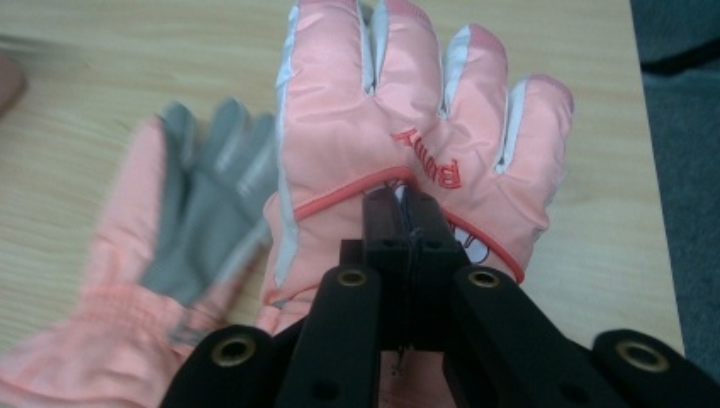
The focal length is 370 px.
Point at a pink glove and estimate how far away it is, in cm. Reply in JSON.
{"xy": [396, 118], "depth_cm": 12.5}
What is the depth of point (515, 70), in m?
0.303
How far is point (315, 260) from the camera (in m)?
0.118
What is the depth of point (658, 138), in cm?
97.9
